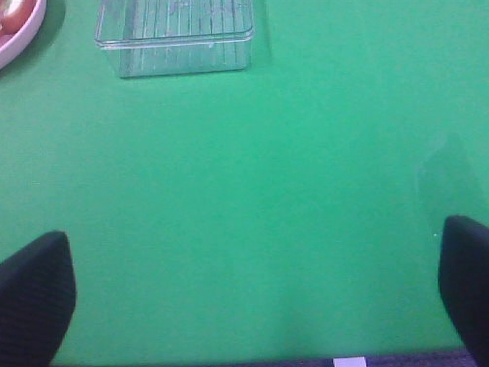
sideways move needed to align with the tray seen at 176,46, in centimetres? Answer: left by 5.5
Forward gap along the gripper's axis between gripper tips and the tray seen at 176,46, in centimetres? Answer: 30.7
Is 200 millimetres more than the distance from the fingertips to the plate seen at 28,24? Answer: nope
